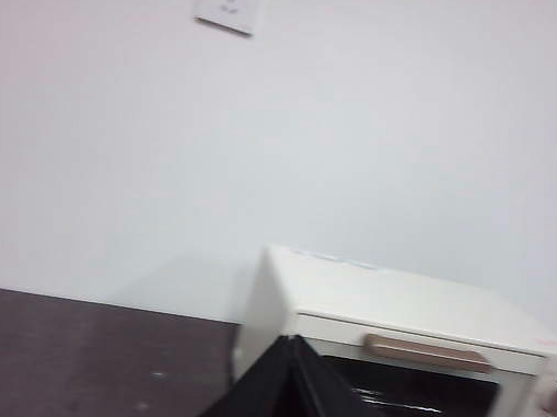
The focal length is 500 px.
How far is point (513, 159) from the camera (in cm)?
86.6
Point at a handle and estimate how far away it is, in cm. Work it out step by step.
Location: (392, 348)
Opposite edges: (365, 343), (490, 365)
Apparent size = sqrt((490 - 365)**2 + (365 - 343)**2) = 127 px
Actual size ~ 13.0 cm
Depth = focal length * actual size / apparent size = 500 * 13.0 / 127 = 51.2 cm
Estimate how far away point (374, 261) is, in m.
0.890
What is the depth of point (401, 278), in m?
0.668
